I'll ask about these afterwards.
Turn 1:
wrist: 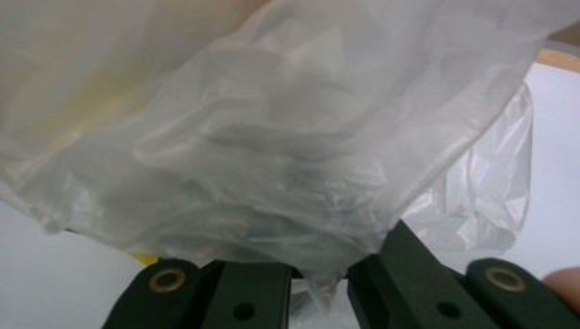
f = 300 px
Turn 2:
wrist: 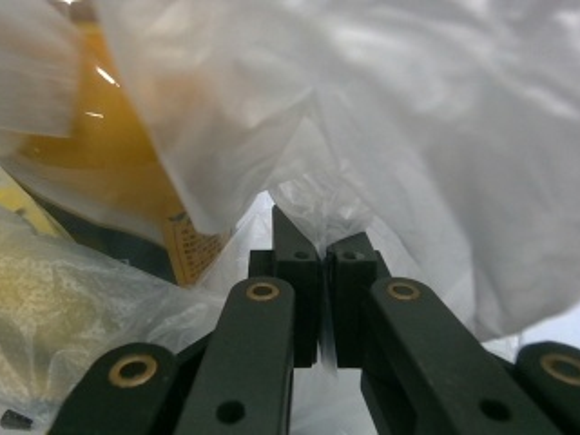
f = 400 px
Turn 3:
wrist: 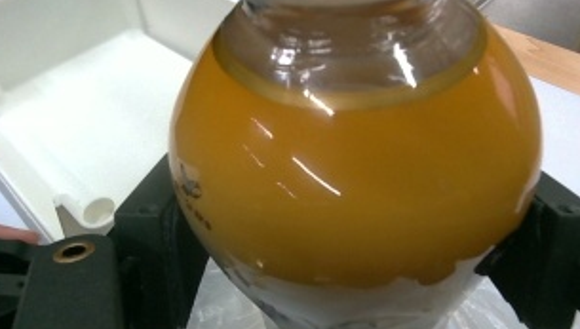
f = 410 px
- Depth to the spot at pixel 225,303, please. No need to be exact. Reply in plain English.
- Around 25 cm.
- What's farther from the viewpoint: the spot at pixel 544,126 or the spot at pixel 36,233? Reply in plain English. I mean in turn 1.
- It's the spot at pixel 544,126.
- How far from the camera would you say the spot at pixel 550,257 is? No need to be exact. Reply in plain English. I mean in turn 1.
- Somewhere near 16 cm.
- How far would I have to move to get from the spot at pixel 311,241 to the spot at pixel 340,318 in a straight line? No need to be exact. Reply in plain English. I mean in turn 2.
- Close to 2 cm.
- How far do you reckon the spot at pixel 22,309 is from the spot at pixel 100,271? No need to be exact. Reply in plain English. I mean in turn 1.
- That's roughly 3 cm.
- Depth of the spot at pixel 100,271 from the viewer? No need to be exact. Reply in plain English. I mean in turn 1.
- About 14 cm.
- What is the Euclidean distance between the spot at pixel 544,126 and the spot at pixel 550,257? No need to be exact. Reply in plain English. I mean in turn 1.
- Estimated: 13 cm.
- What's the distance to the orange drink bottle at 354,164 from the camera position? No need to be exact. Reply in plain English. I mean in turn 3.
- 6 cm, roughly.
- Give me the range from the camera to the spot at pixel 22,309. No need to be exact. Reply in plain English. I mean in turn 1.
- Around 13 cm.
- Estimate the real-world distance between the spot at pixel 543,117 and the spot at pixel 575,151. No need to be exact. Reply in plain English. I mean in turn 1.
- I'd say 4 cm.
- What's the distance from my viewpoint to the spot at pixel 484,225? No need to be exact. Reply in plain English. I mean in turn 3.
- It's roughly 6 cm from the lens.
